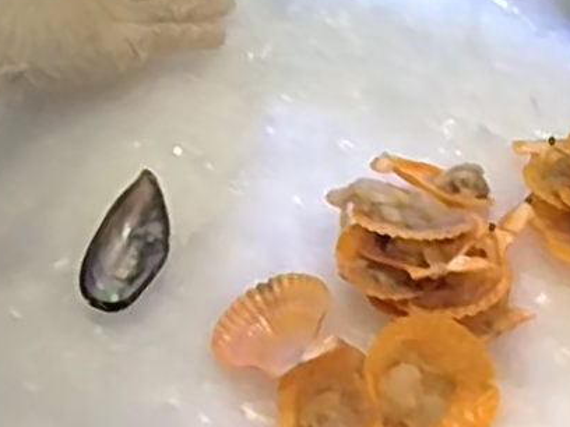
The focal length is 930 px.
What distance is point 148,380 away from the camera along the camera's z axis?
0.48 m

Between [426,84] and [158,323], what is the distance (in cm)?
22.6

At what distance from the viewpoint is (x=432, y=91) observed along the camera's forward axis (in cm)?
58.4

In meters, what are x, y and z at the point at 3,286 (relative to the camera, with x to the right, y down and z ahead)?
(-0.150, 0.041, 0.539)

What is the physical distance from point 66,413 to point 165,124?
0.19 metres

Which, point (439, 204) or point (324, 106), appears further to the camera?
point (324, 106)

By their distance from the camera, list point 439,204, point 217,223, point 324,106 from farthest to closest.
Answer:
point 324,106 → point 217,223 → point 439,204

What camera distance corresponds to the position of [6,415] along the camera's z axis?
1.598ft

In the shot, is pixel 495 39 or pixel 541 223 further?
pixel 495 39

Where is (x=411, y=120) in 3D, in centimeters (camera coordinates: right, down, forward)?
(7.7, -5.7, 57.0)

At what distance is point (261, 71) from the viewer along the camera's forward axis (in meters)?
0.62

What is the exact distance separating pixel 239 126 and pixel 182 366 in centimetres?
16.6

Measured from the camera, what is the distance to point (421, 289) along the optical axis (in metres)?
0.45

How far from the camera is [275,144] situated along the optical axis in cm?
56.8

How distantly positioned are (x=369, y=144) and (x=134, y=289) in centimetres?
16.1

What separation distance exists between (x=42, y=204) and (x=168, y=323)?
0.380 ft

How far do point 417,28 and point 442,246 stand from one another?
0.22m

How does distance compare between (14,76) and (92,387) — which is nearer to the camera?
(92,387)

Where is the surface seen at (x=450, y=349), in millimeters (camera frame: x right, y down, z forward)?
(78, 64, 432)

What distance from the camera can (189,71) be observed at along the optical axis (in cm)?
61.7

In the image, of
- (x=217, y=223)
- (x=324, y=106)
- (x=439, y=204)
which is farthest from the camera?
(x=324, y=106)

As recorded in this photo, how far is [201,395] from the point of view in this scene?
468 millimetres

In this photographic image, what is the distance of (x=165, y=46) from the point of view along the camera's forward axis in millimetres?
617
